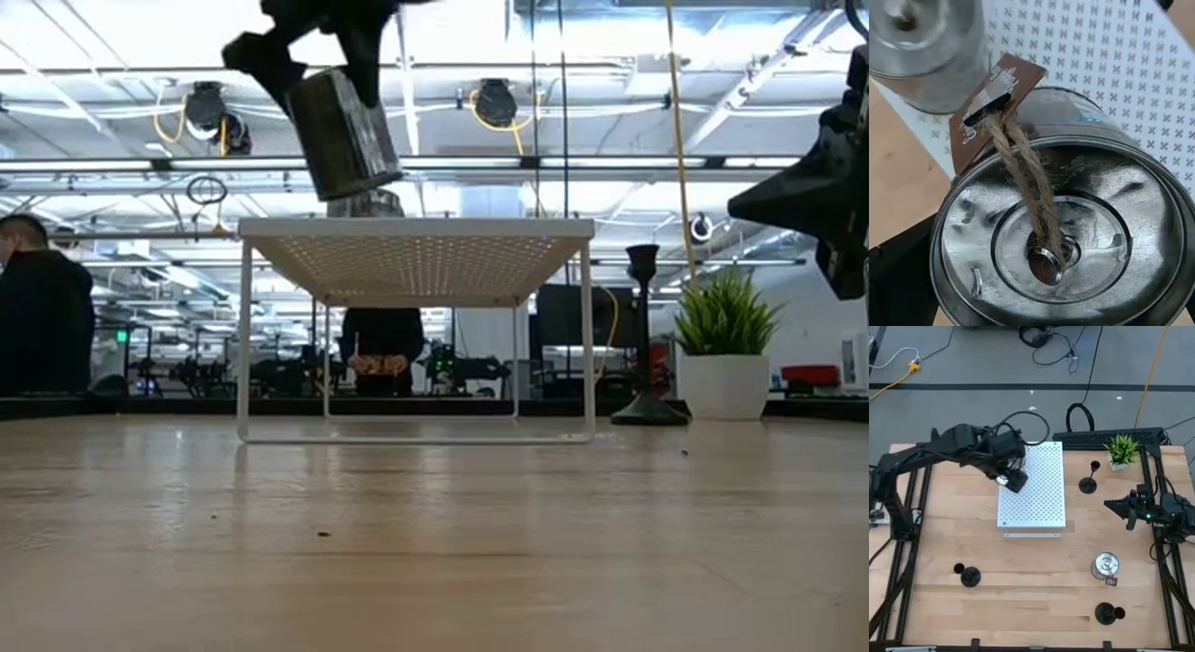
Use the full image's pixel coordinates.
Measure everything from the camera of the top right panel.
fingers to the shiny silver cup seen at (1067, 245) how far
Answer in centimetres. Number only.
3.7
